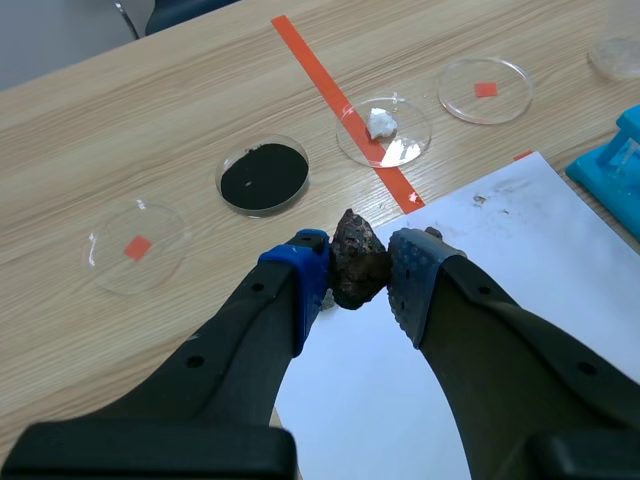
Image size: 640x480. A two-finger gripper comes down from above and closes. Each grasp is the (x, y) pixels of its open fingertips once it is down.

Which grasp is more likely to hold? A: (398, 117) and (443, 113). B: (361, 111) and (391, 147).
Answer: B

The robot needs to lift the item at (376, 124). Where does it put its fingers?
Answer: [[356, 129], [405, 124]]

